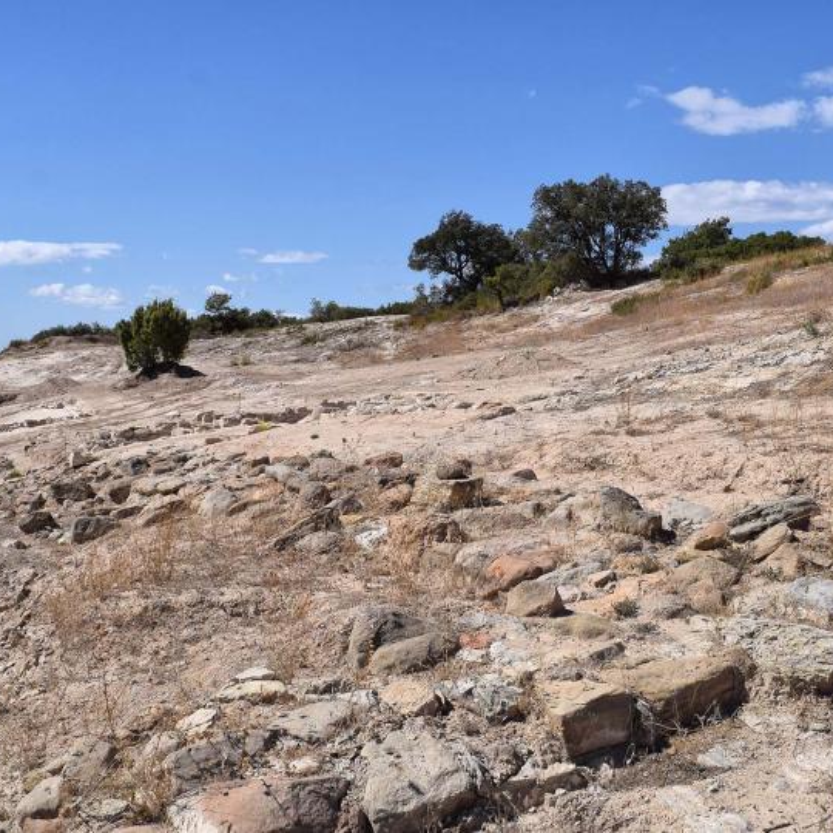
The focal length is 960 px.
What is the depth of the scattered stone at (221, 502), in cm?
756.6
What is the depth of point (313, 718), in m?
3.574
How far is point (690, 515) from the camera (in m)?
5.945
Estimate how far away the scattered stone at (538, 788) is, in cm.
308.6
